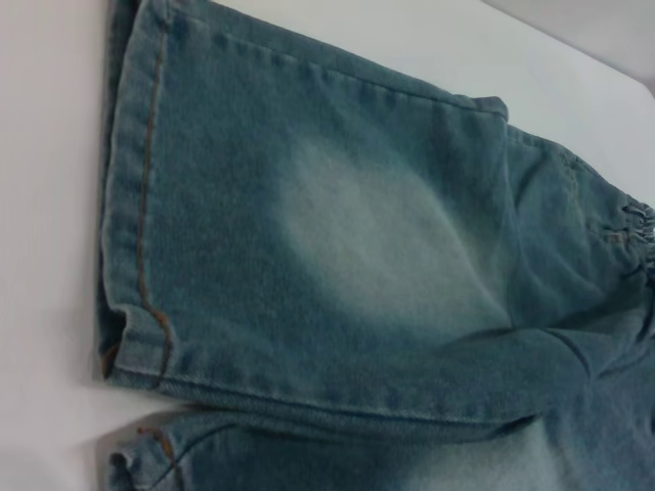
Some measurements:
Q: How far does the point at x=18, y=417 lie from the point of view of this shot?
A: 18.2 centimetres
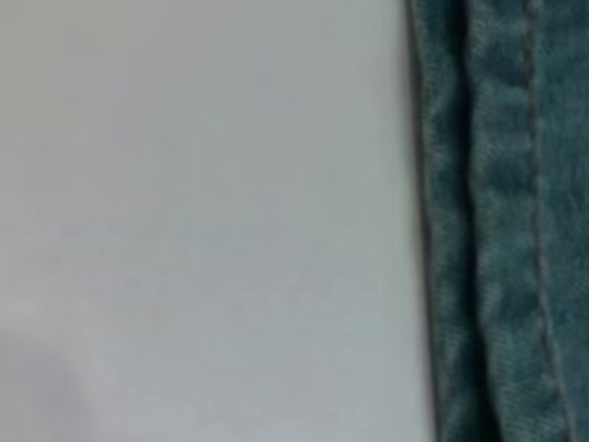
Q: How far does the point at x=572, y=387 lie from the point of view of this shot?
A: 19.6 centimetres
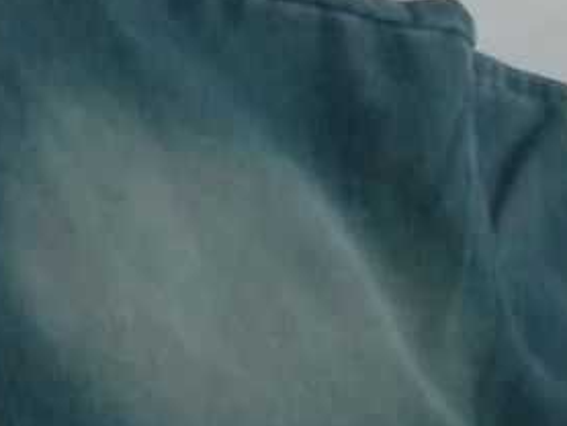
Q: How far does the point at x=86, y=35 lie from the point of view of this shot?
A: 31.8 centimetres
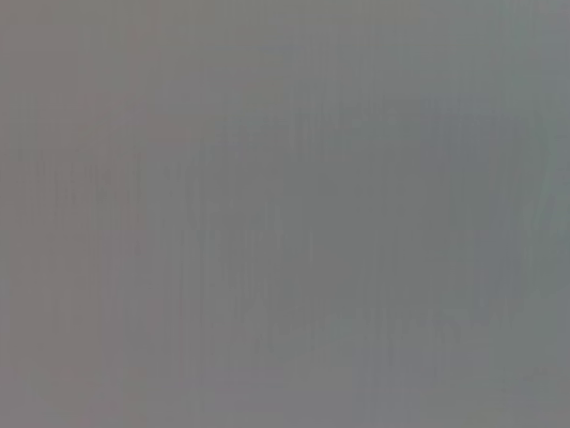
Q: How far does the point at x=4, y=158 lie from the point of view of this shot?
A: 31.4 centimetres
